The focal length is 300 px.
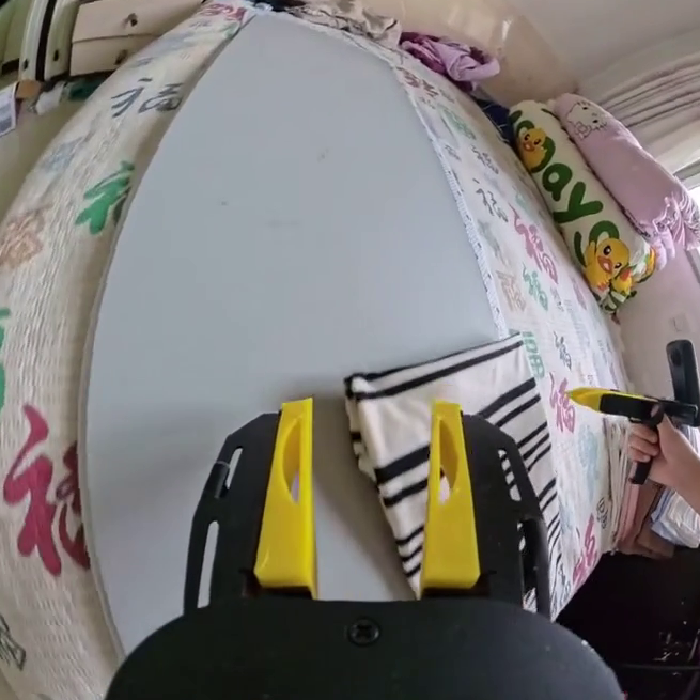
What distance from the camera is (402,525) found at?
18.1cm

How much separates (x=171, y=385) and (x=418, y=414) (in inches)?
6.68

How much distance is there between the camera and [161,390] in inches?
6.04

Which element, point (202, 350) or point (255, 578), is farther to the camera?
point (202, 350)

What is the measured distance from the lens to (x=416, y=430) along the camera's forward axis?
0.21m

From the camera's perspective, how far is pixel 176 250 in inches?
7.36

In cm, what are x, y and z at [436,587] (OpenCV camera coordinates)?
(1.9, 5.3, 5.2)

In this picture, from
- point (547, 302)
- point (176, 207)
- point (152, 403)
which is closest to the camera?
point (152, 403)

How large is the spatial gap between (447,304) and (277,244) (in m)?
0.18

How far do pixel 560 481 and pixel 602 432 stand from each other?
0.30 m

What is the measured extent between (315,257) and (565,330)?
22.06 inches

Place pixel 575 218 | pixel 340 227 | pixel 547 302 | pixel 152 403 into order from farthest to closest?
pixel 575 218
pixel 547 302
pixel 340 227
pixel 152 403

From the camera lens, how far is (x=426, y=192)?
389mm

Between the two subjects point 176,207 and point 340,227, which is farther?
point 340,227

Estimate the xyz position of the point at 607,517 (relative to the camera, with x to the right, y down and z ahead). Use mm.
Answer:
(577, 353, 441)

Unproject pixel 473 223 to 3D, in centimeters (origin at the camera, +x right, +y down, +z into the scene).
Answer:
(19.7, -21.1, 44.8)

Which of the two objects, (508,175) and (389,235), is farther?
(508,175)

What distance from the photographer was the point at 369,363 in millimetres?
231

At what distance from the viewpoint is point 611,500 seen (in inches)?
18.27

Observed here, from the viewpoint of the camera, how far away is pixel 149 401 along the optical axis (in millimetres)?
148

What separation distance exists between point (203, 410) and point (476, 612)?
0.541 ft

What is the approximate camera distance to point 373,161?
0.35 meters

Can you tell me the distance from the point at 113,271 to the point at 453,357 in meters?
0.28
